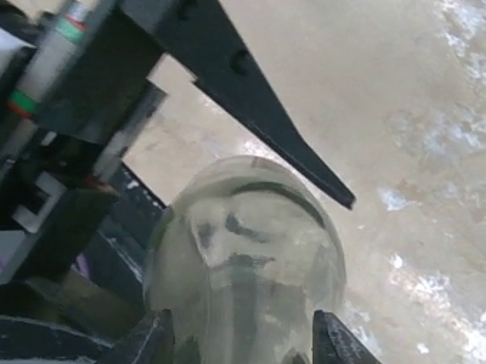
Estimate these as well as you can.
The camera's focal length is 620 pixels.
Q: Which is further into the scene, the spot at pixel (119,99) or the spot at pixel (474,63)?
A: Between the spot at pixel (119,99) and the spot at pixel (474,63), the object deeper in the scene is the spot at pixel (474,63).
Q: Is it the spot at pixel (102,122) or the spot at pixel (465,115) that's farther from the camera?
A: Of the spot at pixel (102,122) and the spot at pixel (465,115), the more remote from the camera is the spot at pixel (465,115).
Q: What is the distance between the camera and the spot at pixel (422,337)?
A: The spot at pixel (422,337) sits 46.9 cm from the camera.
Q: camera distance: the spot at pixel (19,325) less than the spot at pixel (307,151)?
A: yes
